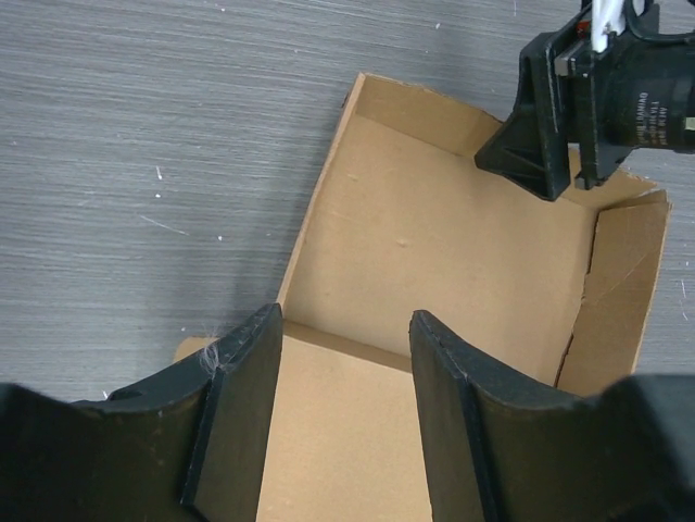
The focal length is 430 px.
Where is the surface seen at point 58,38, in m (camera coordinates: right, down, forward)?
(-0.218, -0.168, 0.316)

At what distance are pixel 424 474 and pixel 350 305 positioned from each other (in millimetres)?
148

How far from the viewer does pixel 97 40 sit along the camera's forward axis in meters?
0.32

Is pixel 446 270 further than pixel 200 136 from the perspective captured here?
Yes

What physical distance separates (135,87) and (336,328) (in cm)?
24.2

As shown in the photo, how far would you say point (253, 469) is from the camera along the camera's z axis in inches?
4.25

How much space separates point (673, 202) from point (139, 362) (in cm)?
49.6

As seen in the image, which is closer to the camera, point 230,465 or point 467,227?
point 230,465

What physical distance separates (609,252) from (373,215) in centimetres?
20.9

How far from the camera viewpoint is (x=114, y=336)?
305 mm

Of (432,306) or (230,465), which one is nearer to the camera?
(230,465)

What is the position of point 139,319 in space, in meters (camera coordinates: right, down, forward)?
(-0.152, 0.041, 0.309)

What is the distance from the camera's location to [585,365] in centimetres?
34.8

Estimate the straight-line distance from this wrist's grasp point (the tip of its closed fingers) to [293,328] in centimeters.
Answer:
17.9

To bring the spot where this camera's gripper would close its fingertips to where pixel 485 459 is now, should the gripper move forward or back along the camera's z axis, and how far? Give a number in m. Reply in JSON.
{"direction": "back", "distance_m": 0.083}

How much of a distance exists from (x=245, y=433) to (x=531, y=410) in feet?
0.23

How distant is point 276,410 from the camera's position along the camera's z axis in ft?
1.04

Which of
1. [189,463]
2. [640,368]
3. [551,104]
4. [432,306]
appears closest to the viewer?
[189,463]

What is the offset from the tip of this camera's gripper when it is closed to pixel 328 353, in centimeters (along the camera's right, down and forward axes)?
(-1.2, 5.1, 16.7)

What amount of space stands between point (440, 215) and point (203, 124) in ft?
0.67

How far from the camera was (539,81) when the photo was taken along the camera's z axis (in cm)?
23.2

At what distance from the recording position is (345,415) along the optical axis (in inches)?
12.95

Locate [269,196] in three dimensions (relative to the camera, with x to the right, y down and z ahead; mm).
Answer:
(-62, -52, 335)

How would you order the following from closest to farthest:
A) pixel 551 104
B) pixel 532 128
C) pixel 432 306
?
1. pixel 551 104
2. pixel 532 128
3. pixel 432 306

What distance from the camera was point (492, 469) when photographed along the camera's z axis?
0.212ft

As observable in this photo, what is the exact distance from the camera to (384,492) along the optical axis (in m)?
0.33

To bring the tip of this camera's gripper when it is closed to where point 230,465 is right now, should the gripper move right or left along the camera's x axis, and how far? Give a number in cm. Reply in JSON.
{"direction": "left", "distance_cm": 2.2}
